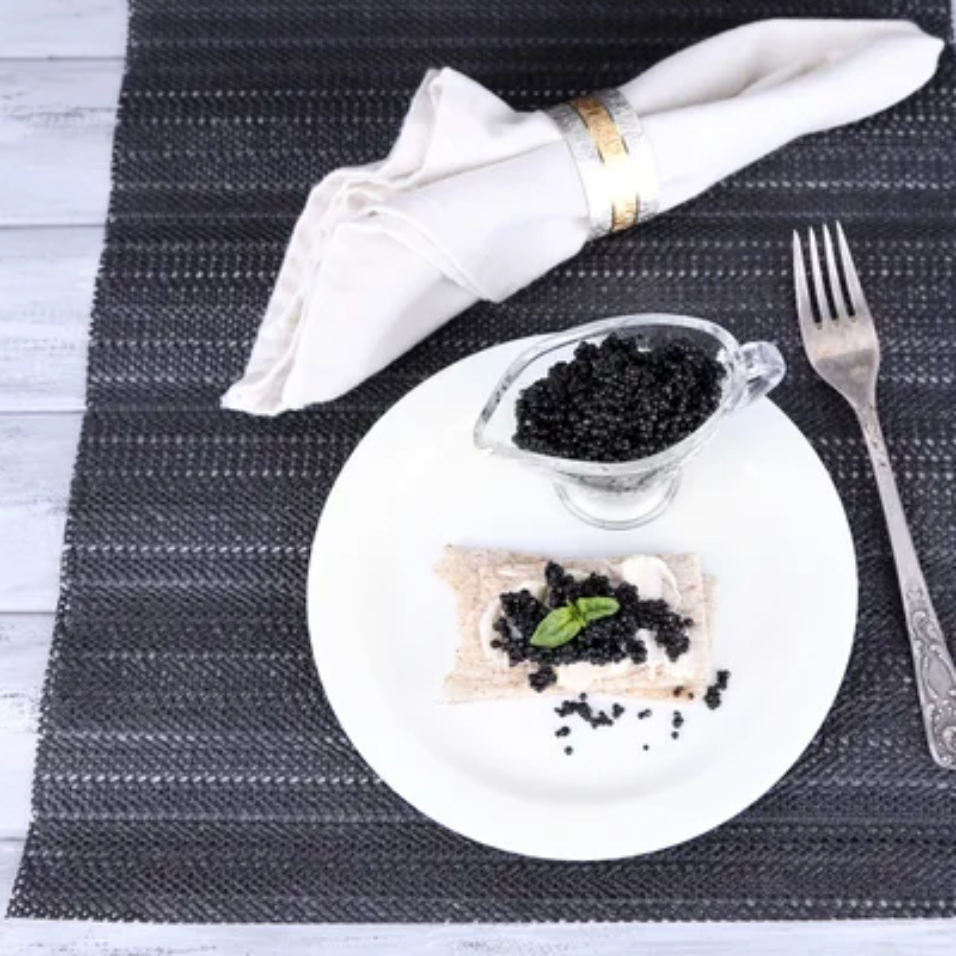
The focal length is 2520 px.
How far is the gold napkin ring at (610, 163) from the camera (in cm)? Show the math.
Opposite edges: (585, 94), (632, 226)
Real span: about 4.8 cm
Span in pixels = sqrt((632 - 585)^2 + (226 - 94)^2) = 140 px
Depth = focal length * real span / span in pixels = 2520 * 4.8 / 140 = 86.4 cm
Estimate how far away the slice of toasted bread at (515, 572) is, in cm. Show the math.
Opposite edges: (457, 624), (711, 624)
Real span: about 8.1 cm
Span in pixels = 711 - 457 = 254 px
Depth = focal length * real span / span in pixels = 2520 * 8.1 / 254 = 80.4 cm
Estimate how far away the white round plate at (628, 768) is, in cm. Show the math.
Opposite edges: (307, 597), (857, 597)
Real span: about 17.7 cm
Span in pixels = 857 - 307 = 550 px
Depth = focal length * real span / span in pixels = 2520 * 17.7 / 550 = 81.1 cm
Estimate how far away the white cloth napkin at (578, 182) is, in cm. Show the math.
Opposite edges: (221, 403), (927, 32)
Real span: about 27.0 cm
Span in pixels = sqrt((927 - 221)^2 + (403 - 32)^2) = 798 px
Depth = focal length * real span / span in pixels = 2520 * 27.0 / 798 = 85.3 cm
